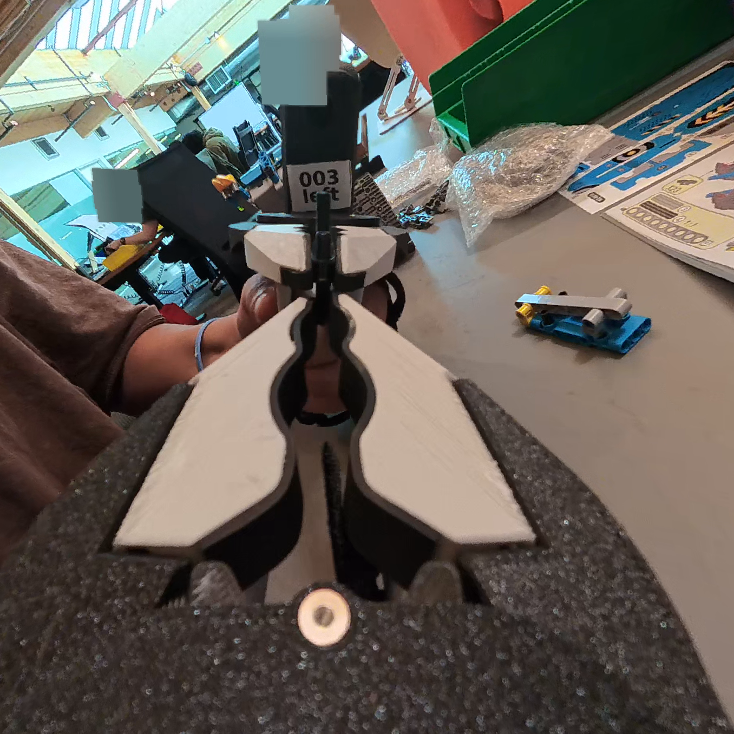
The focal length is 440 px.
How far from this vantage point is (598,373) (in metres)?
0.23

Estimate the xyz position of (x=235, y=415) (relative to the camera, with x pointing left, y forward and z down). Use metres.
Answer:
(0.026, 0.084, 0.009)

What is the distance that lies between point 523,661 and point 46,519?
68 millimetres

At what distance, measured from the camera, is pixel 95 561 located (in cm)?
6.0

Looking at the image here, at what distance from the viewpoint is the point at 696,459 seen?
179 mm

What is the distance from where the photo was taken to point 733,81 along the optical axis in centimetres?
35.4

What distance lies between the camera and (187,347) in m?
0.38

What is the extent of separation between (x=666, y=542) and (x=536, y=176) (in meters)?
0.28

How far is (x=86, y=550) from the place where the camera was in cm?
6.1

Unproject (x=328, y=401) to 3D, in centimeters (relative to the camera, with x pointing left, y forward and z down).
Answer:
(2.5, 25.7, 1.9)

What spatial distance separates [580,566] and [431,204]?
0.48m

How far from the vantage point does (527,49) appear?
1.286 ft

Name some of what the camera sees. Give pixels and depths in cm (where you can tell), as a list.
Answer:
- small blue-and-grey assembly (580,317)
- green tray (585,66): 40.8 cm

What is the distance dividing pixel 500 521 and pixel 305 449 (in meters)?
0.25

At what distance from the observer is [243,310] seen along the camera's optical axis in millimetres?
255
